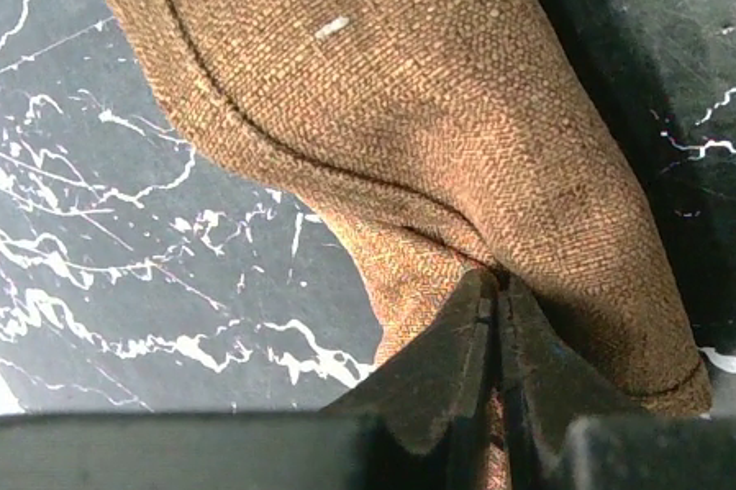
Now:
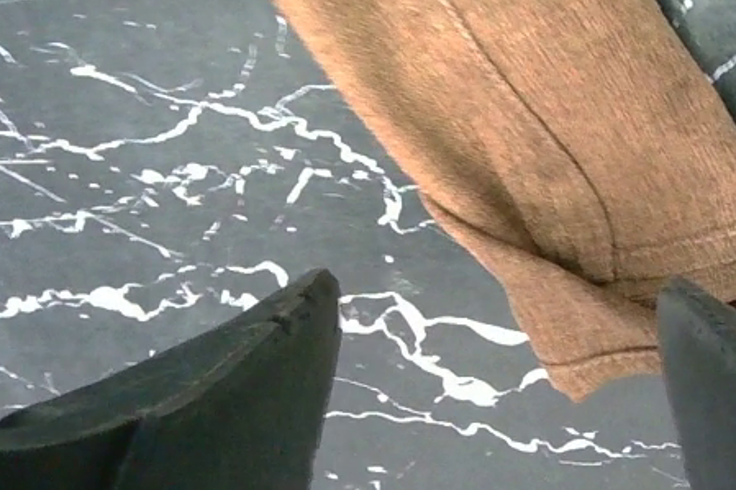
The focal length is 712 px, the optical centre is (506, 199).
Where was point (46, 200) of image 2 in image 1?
[122, 249]
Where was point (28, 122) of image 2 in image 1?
[88, 171]
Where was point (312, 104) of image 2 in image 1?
hidden
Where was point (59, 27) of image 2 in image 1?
[78, 72]
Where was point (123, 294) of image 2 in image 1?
[197, 344]
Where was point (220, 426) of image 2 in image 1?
on the gripper
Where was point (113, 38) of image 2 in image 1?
[115, 78]
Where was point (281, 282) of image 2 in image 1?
[311, 343]
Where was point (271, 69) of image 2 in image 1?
hidden
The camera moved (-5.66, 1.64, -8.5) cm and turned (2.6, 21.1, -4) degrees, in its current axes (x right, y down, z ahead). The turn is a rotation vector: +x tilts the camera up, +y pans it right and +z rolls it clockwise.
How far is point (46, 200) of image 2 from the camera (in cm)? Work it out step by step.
Match in image 1: (122, 249)
Lens distortion: small
With the camera's turn undone = (122, 249) rotated by (-2.6, -21.1, 4) degrees = (-334, 257)
Parallax in x = -334 - 46 = -380 px
Pixels from centre = -334 - 506 = -840 px
Depth = (focal length × move right - pixels from centre × move ahead) / parallax = (712 × (-5.66) - (-840) × (-8.5)) / (-380) = (-4029.92 - 7140) / (-380) = -11169.92 / (-380) = 29.4 cm
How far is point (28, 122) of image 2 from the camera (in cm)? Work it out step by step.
Match in image 1: (88, 171)
Lens distortion: small
With the camera's turn undone = (88, 171) rotated by (-2.6, -21.1, 4) degrees = (-384, 147)
Parallax in x = -384 - 28 = -412 px
Pixels from centre = -384 - 506 = -890 px
Depth = (focal length × move right - pixels from centre × move ahead) / parallax = (712 × (-5.66) - (-890) × (-8.5)) / (-412) = (-4029.92 - 7565) / (-412) = -11594.92 / (-412) = 28.1 cm
